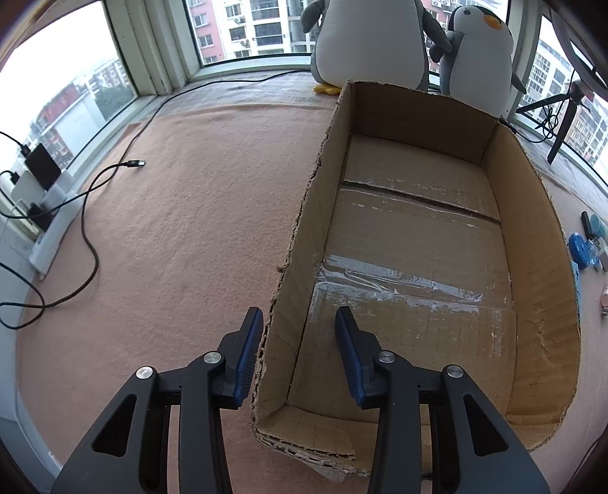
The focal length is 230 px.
> Of the peach mat near (x=198, y=213) and the point at (x=191, y=282), which lies nearer to the camera?
the point at (x=191, y=282)
> does the point at (x=210, y=211) sit closer to the lens than the point at (x=301, y=52) does
yes
> closer one? the point at (x=401, y=281) / the point at (x=287, y=101)
the point at (x=401, y=281)
> The point at (x=495, y=295) is how far from the camera in centimeters? Roughly is fine.
12 centimeters
